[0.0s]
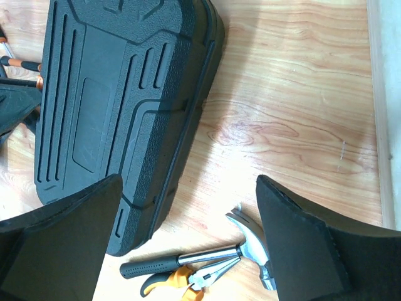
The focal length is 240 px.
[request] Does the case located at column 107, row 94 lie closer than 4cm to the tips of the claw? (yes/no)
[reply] No
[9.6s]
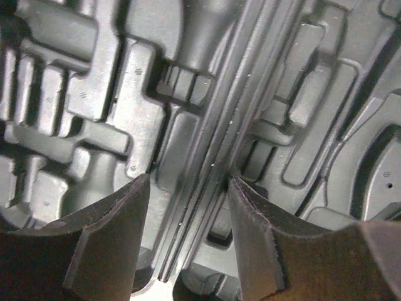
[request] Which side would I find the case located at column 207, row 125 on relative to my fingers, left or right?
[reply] Right
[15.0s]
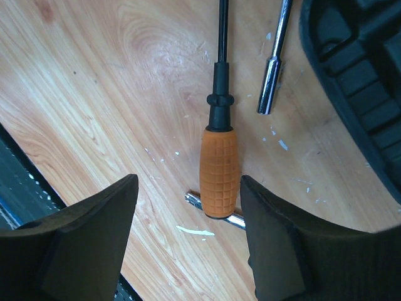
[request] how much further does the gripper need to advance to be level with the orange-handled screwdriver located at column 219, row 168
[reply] 1.1cm
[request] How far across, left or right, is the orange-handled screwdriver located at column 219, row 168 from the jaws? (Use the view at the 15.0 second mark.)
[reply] Right by 2.0cm
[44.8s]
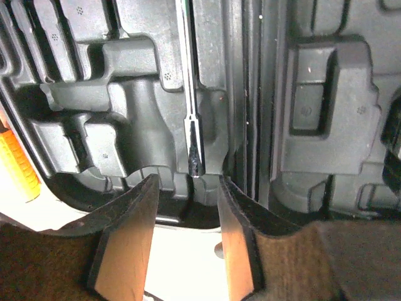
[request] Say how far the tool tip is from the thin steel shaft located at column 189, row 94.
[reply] 5.6cm
